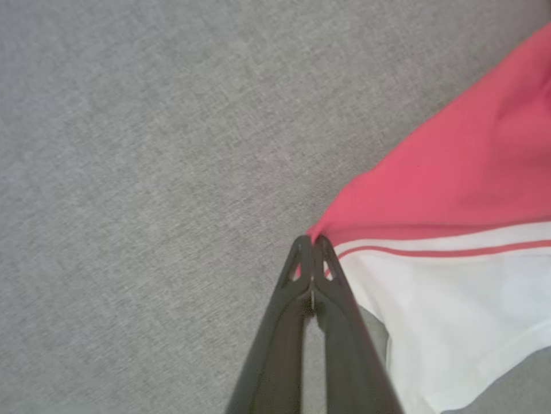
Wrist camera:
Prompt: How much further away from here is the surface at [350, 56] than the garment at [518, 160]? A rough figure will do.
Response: The camera's distance to the surface at [350, 56] is greater than its distance to the garment at [518, 160] by 4 centimetres.

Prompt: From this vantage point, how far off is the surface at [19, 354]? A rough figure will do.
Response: The depth of the surface at [19, 354] is 14 centimetres.

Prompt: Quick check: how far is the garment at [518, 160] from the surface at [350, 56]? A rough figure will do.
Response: The garment at [518, 160] and the surface at [350, 56] sit about 8 centimetres from each other.

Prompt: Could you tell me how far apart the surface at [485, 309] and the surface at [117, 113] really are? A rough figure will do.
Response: From the surface at [485, 309] to the surface at [117, 113] it is 19 centimetres.

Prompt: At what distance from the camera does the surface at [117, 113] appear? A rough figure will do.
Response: The surface at [117, 113] sits 13 centimetres from the camera.

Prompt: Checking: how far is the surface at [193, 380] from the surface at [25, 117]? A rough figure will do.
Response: Going straight from the surface at [193, 380] to the surface at [25, 117] covers 14 centimetres.

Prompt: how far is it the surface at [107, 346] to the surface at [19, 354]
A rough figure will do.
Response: From the surface at [107, 346] to the surface at [19, 354] it is 4 centimetres.

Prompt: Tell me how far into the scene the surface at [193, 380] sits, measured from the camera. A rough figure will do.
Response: The camera sees the surface at [193, 380] at a depth of 13 centimetres.

